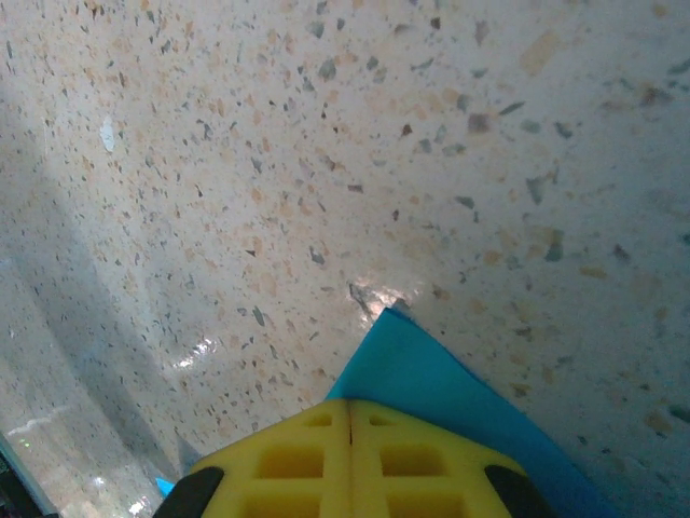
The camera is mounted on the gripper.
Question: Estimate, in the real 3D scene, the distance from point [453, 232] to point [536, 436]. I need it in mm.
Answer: They're about 36 millimetres apart.

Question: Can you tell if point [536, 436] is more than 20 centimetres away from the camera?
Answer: no

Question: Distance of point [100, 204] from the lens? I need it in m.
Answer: Roughly 0.14 metres from the viewpoint.

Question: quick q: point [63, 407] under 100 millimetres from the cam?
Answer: no

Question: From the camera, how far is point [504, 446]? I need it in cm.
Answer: It's roughly 7 centimetres from the lens.

